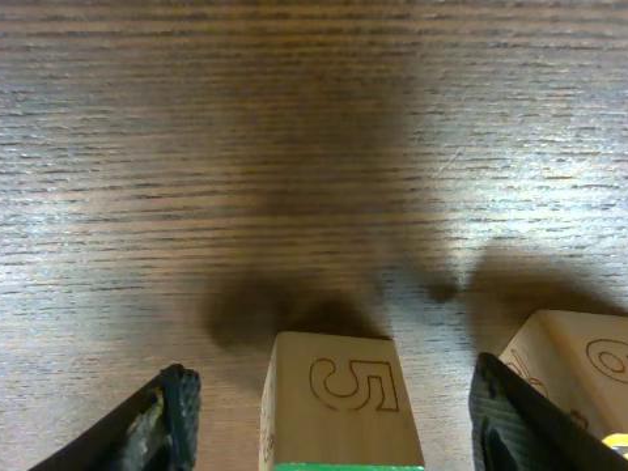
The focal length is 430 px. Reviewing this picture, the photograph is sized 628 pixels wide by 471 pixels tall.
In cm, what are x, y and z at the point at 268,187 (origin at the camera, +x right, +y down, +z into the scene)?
(-0.8, -0.9, 7.7)

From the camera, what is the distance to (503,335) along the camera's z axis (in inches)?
4.18

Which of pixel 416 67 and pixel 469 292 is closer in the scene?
pixel 416 67

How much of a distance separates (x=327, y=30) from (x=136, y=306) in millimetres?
69

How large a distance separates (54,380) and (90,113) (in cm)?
7.7

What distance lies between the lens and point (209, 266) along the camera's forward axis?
0.288ft

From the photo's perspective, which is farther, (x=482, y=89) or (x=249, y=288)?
(x=249, y=288)

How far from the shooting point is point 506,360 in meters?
0.107

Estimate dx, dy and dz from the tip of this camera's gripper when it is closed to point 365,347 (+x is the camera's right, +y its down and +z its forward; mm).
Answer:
(12, -9, 2)

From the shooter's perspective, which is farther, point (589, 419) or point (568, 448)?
point (589, 419)

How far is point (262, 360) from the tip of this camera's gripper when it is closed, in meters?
0.019

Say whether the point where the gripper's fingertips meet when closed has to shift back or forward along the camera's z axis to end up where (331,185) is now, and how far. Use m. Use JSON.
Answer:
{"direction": "back", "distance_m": 0.018}

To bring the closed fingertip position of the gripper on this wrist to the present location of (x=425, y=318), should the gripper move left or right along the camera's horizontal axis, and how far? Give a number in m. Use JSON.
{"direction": "right", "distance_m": 0.026}

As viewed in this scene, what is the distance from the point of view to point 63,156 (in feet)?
0.237

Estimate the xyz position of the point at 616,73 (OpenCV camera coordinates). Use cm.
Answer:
(4.8, -2.6, 6.7)

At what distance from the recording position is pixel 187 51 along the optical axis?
0.204ft

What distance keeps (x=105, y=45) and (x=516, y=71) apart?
62mm

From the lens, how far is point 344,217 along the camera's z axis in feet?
0.268

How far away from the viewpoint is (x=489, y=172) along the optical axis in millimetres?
77

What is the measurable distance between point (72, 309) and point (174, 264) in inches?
1.09

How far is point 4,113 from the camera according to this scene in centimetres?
6.7

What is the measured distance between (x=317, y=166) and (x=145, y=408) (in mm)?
51

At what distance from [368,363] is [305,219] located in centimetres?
3.6

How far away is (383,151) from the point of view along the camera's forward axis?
0.073 meters

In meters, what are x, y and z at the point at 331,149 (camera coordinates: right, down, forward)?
(0.003, -0.015, 0.073)
